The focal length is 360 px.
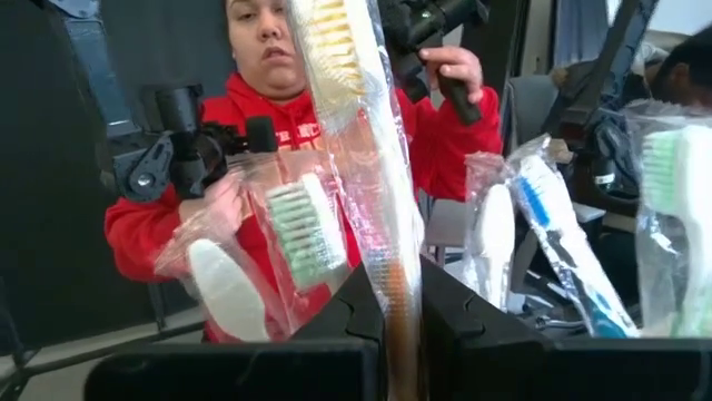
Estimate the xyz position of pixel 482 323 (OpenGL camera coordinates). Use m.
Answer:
(0.021, -0.021, -0.063)

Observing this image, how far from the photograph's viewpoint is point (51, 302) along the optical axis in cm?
151.9

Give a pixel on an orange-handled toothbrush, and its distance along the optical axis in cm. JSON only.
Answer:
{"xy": [367, 167], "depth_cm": 7.7}

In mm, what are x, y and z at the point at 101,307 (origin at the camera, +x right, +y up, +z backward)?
(-1150, -472, -1566)

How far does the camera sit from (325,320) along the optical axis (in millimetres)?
64

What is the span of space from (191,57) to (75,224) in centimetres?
84.4

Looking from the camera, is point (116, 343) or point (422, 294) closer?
point (422, 294)

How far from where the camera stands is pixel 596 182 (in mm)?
585

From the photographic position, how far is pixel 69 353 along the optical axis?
4.976 ft

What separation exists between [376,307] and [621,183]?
66.6 cm

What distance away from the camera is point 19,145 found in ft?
4.478

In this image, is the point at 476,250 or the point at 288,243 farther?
the point at 476,250

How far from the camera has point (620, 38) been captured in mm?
540

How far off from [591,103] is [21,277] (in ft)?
6.709

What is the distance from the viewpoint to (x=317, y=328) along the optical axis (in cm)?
6.2

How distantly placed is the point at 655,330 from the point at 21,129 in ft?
6.213

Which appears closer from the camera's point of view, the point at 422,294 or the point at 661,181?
the point at 422,294

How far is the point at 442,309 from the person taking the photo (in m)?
0.069
